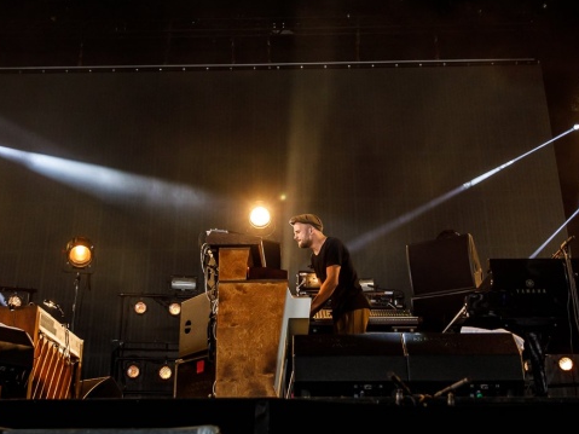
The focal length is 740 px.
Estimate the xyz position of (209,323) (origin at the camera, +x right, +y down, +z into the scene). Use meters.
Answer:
(-0.61, 0.81, 5.63)

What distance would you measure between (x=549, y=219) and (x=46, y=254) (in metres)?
6.86

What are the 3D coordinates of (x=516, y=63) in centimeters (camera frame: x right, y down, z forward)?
(338, -228, 1101)

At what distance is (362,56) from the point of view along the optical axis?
11207mm

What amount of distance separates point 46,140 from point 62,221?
1.31 m

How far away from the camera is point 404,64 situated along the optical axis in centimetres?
1104

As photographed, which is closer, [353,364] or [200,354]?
[353,364]

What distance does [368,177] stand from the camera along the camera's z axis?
34.3 feet

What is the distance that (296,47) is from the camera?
11.2m

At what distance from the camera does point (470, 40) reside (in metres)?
11.3

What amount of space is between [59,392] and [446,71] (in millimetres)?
7344

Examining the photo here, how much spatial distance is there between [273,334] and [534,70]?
7875mm

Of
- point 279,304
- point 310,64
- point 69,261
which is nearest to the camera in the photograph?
point 279,304

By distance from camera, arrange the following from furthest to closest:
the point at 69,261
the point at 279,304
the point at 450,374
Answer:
the point at 69,261 > the point at 279,304 > the point at 450,374

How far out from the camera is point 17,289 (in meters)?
9.31

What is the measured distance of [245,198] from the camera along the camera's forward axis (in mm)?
10354

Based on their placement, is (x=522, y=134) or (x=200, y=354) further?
(x=522, y=134)

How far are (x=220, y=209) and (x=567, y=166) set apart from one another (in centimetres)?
498

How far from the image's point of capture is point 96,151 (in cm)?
1061

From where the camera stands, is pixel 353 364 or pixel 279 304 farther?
pixel 279 304

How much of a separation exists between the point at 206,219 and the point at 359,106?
279 centimetres

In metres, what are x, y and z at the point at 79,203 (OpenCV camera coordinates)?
(-2.94, -0.19, 10.29)

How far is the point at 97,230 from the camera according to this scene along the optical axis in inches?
402
